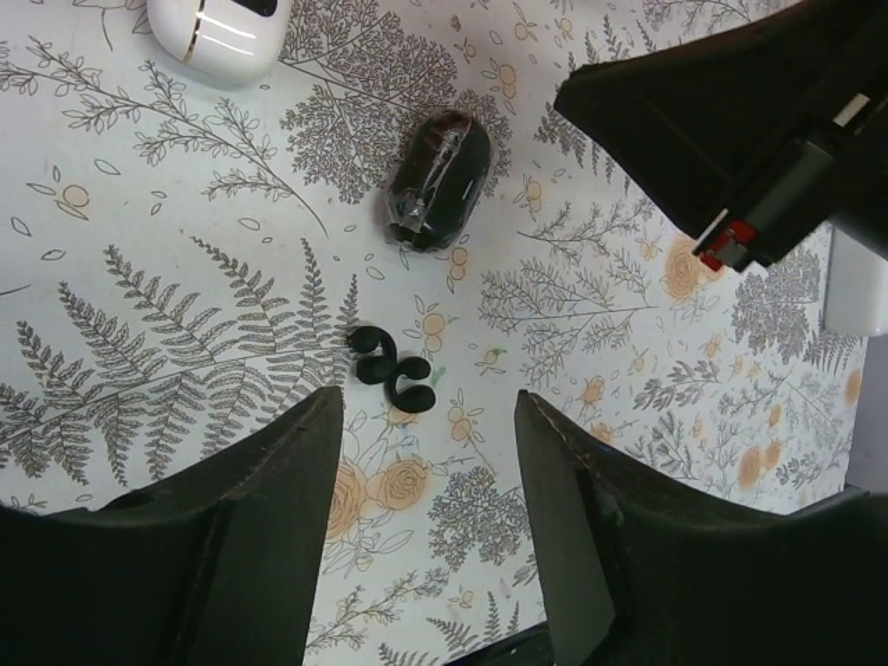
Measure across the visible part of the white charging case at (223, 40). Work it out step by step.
Actual size: about 4.1 cm
Edges: (158, 40), (283, 40)
Size in the image = 283 - 158 = 125 px
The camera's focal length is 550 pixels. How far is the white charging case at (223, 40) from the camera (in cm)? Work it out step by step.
Depth = focal length * actual size / size in the image = 550 * 4.1 / 125 = 18.0 cm
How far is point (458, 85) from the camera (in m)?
0.26
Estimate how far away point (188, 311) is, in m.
0.21
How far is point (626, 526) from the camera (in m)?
0.07
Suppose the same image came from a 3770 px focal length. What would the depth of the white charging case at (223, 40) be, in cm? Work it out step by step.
Depth = focal length * actual size / size in the image = 3770 * 4.1 / 125 = 123.7 cm
